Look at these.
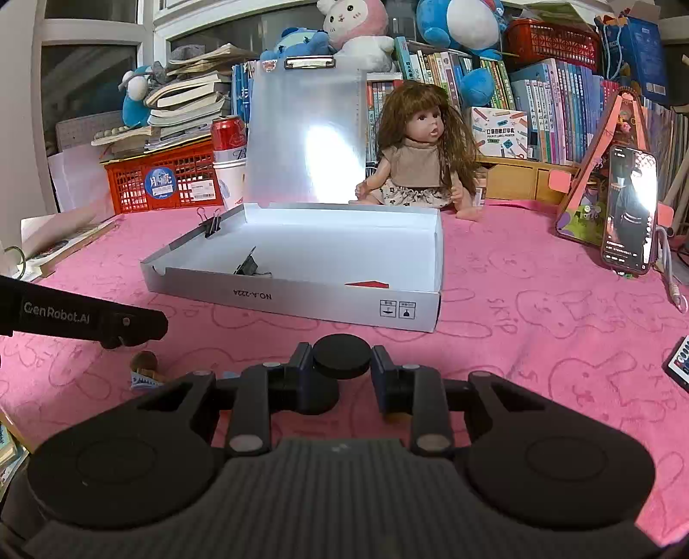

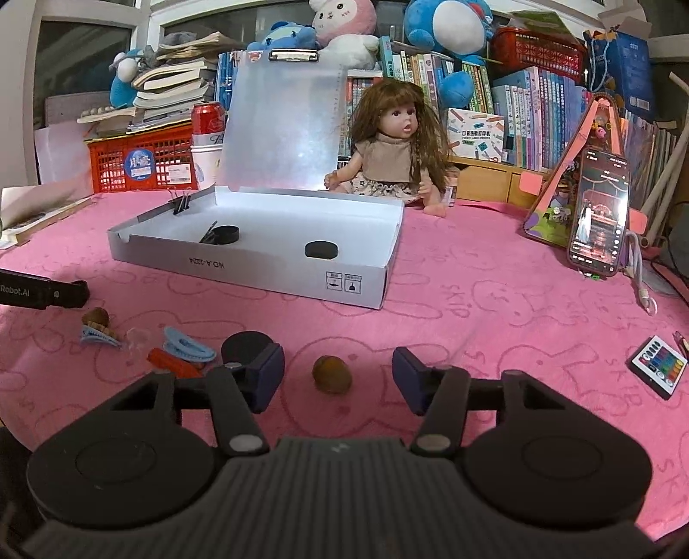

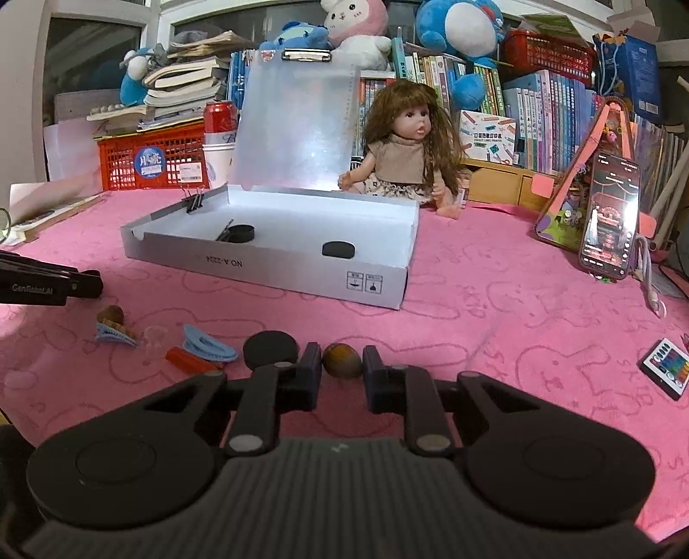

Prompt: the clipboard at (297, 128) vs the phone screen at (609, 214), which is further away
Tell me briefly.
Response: The clipboard is more distant.

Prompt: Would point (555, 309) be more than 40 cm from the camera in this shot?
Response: no

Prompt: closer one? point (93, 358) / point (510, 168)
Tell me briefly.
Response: It's point (93, 358).

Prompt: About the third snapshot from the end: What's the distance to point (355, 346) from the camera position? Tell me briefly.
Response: 13.2 cm or so.

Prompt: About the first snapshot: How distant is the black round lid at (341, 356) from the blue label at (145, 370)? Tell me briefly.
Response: 15.4 cm

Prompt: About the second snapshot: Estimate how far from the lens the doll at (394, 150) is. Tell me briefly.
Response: Its depth is about 50.5 cm.

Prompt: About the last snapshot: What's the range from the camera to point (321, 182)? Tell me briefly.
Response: 55.6 cm from the camera.

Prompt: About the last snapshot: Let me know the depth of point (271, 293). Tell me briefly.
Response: I'd say 25.3 cm.

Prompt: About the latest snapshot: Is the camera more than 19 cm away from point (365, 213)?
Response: yes

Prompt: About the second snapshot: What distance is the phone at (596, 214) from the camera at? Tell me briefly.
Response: Approximately 31.2 cm.

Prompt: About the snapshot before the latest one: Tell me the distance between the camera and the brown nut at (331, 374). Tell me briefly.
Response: Looks like 16.4 cm.

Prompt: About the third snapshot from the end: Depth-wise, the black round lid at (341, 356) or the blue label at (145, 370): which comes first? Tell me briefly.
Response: The black round lid is closest.

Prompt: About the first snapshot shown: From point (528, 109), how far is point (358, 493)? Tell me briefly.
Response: 68.4 cm or so.

